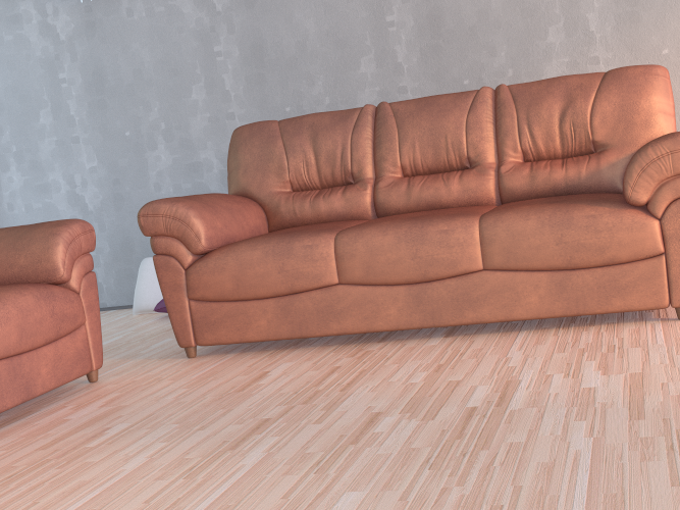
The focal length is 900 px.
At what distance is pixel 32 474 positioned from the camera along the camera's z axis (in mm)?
2378

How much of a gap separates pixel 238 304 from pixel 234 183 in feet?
2.95

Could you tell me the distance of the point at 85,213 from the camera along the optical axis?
5.76m

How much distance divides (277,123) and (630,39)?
190 centimetres

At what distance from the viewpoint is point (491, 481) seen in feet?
6.02

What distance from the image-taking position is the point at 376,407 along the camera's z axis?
2.54 m

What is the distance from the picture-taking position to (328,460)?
7.00ft

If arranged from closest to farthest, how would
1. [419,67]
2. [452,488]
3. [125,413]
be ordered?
[452,488], [125,413], [419,67]

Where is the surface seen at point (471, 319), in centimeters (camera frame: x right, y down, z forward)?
(49, 24, 332)

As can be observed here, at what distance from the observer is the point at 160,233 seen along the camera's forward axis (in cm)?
366

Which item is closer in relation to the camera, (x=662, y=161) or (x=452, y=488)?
(x=452, y=488)

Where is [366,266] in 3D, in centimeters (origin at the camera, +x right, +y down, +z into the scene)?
(10, 4, 339)

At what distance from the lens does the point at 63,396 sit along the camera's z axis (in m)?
3.32

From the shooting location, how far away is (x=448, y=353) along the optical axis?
10.2 ft

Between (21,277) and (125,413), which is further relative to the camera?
(21,277)

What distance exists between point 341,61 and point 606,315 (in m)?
2.42

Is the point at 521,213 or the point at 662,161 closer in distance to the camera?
the point at 662,161

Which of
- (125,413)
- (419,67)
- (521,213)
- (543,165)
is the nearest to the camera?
(125,413)

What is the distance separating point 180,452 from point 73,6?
3.98 meters

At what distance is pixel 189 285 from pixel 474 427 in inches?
67.9

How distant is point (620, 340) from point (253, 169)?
6.56 ft

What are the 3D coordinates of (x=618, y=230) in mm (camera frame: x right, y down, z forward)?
(967, -87, 3091)

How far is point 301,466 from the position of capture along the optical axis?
2.12m
